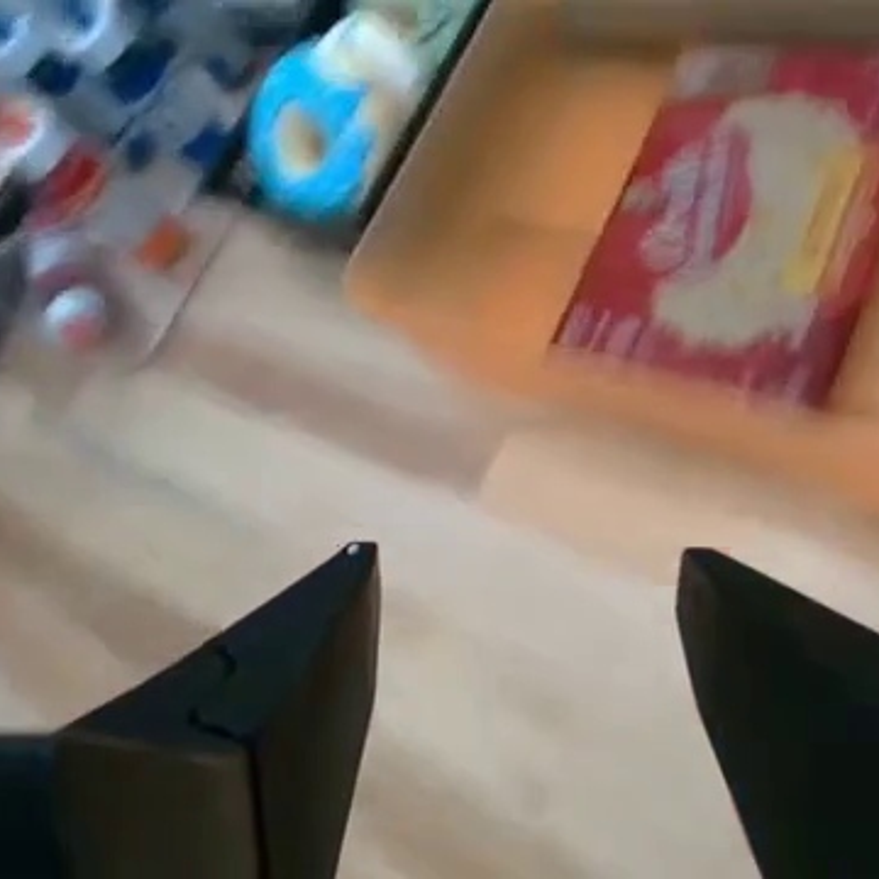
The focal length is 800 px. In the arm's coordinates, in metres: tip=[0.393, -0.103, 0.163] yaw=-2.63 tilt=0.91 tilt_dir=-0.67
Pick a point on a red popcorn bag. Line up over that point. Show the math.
Red popcorn bag: at (765, 208)
Spot straight below the gripper: (733, 725)
Gap right in the image ≈ 0.040 m
Gap up in the image ≈ 0.180 m
Image right, in the arm's axes = (cos(yaw), sin(yaw)) = (cos(-2.63), sin(-2.63)) = (-0.872, -0.490)
Image up, in the arm's axes = (-sin(yaw), cos(yaw)) = (0.490, -0.872)
Move = gap right * image right + gap up * image up = 0.040 * (-0.872, -0.490) + 0.180 * (0.490, -0.872) = (0.053, -0.177) m
Target = tip + move = (0.393, -0.103) + (0.053, -0.177) = (0.446, -0.280) m
Distance to move = sqrt(0.053^2 + (-0.177)^2) = 0.185 m
Already lined up (within 0.02 m)? 0.185 >= 0.02, so no
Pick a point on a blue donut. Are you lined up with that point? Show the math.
Blue donut: at (316, 128)
Spot straight below the gripper: (733, 725)
Gap right in the image ≈ -0.130 m
Gap up in the image ≈ 0.248 m
Image right, in the arm's axes = (cos(yaw), sin(yaw)) = (cos(-2.63), sin(-2.63)) = (-0.872, -0.490)
Image up, in the arm's axes = (-sin(yaw), cos(yaw)) = (0.490, -0.872)
Move = gap right * image right + gap up * image up = -0.130 * (-0.872, -0.490) + 0.248 * (0.490, -0.872) = (0.235, -0.153) m
Target = tip + move = (0.393, -0.103) + (0.235, -0.153) = (0.628, -0.256) m
Distance to move = sqrt(0.235^2 + (-0.153)^2) = 0.280 m
Lined up (within 0.02 m)? 0.280 >= 0.02, so no
